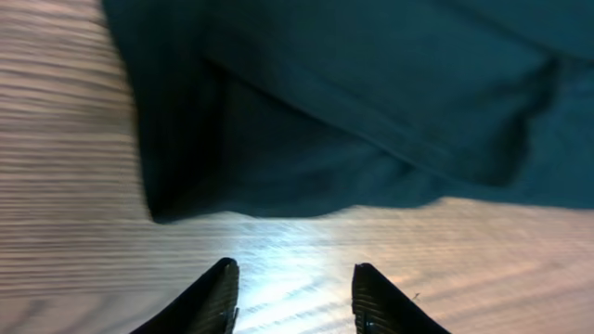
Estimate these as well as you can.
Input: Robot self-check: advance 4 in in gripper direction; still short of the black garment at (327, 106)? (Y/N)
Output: N.
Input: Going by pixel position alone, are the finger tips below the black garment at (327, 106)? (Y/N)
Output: Y.
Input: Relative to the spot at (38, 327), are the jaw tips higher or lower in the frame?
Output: Higher.
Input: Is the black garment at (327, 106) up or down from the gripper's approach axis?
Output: Up.
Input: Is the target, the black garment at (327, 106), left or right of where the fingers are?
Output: Right.
